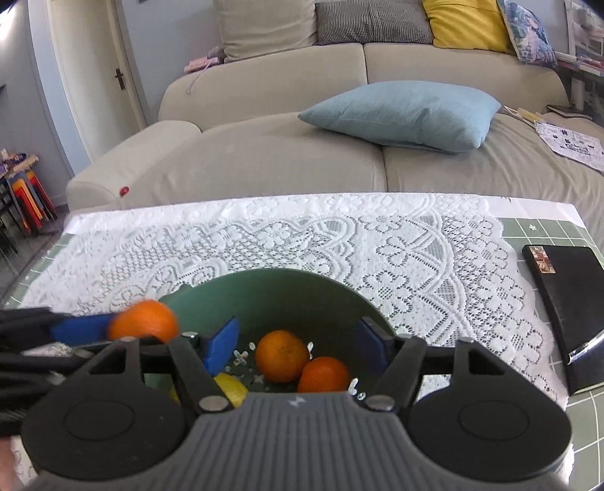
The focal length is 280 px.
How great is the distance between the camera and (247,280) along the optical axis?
0.226 metres

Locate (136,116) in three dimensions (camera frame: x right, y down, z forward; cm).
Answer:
(-171.4, -146.7, 240.0)

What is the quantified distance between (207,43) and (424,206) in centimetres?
135.7

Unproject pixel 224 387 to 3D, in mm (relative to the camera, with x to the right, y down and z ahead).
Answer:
(-52, 94, 179)

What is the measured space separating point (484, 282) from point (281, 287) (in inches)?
9.03

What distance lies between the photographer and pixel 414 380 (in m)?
0.063

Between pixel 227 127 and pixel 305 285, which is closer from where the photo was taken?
pixel 305 285

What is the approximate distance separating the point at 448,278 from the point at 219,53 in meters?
1.354

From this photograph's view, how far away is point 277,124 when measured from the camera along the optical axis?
2.603 feet

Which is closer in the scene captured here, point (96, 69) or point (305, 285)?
point (305, 285)

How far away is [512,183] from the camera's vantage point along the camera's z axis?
1.405 feet

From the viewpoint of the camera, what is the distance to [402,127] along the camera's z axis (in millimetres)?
525

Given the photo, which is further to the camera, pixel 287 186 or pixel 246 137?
pixel 246 137

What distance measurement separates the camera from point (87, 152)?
72.90 inches

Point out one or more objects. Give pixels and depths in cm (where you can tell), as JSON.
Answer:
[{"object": "lemon", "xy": [230, 389]}, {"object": "white lace tablecloth", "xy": [339, 241]}, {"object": "black box", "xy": [566, 302]}, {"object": "bowl", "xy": [279, 291], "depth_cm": 22.5}, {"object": "light blue cushion", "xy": [404, 113], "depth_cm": 51.1}]

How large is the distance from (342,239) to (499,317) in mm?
219

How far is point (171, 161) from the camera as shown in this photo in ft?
2.498

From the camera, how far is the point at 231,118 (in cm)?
109.6
